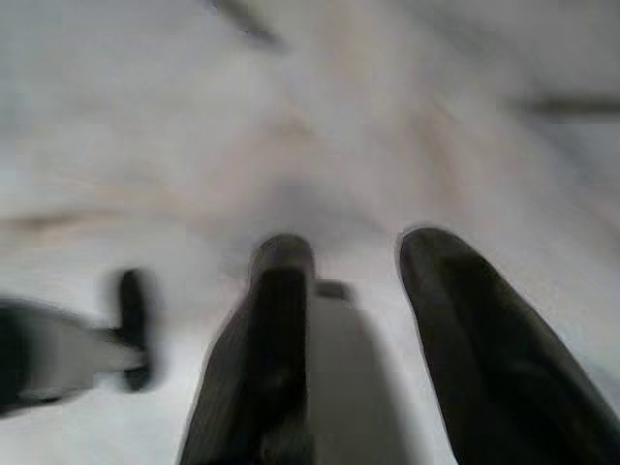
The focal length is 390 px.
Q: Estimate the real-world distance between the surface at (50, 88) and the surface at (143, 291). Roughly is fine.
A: 531 mm
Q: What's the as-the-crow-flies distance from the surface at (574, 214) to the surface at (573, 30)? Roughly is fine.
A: 418 mm
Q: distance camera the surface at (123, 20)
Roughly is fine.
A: 895 mm
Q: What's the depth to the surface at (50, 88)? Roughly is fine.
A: 880 mm
